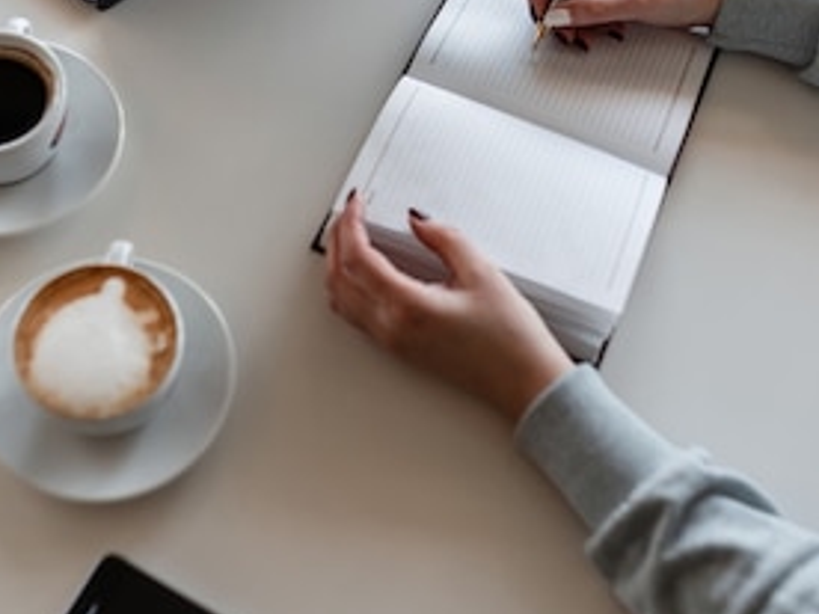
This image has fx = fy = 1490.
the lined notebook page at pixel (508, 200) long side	18.0 centimeters.
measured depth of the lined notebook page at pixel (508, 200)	90.1 centimeters.
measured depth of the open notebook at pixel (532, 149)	92.3 centimeters.
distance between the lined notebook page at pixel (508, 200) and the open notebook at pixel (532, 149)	4.2 centimeters.
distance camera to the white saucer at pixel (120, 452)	81.3 centimeters.
